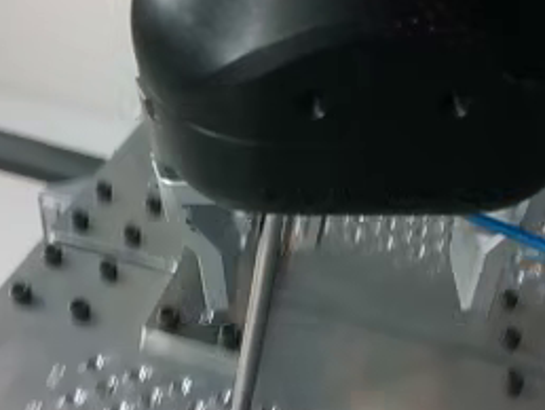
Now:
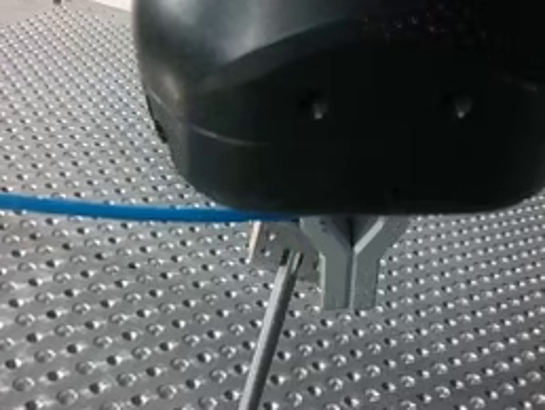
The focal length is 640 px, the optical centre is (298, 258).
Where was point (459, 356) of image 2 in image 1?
out of view
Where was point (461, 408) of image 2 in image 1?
out of view
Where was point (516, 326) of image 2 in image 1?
out of view
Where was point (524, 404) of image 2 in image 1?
out of view
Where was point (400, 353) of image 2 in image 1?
out of view
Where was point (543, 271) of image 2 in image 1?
out of view
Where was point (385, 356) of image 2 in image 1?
out of view
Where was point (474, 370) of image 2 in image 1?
out of view
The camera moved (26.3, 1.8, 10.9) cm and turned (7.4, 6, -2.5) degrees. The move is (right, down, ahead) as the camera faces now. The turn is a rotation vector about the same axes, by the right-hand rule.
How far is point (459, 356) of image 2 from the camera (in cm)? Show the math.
Match in image 1: out of view, so can't triangulate
Depth by eye ≈ 39.1 cm
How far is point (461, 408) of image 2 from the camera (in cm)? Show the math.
Match in image 1: out of view, so can't triangulate
Depth by eye ≈ 35.4 cm
